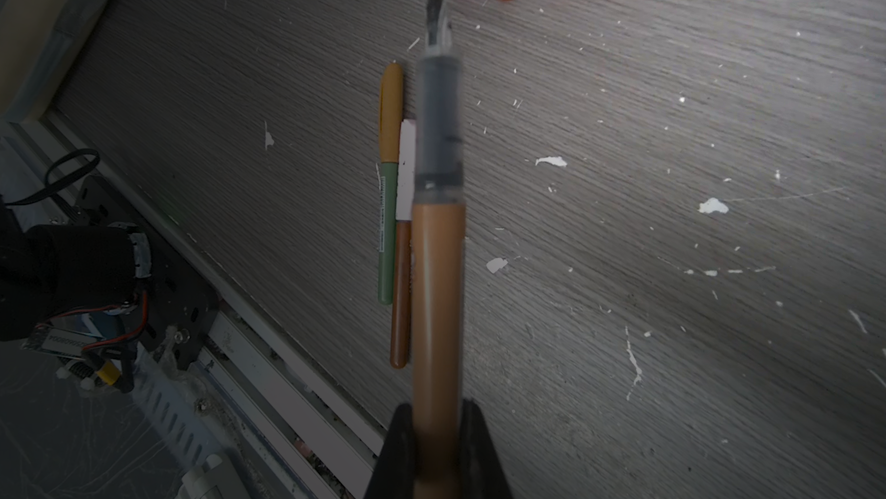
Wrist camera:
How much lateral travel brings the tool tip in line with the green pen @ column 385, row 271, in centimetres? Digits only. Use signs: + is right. -3.0
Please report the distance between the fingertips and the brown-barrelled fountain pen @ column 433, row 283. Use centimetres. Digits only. 4.0
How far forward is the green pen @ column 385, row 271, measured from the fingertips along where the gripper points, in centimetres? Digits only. 12.8
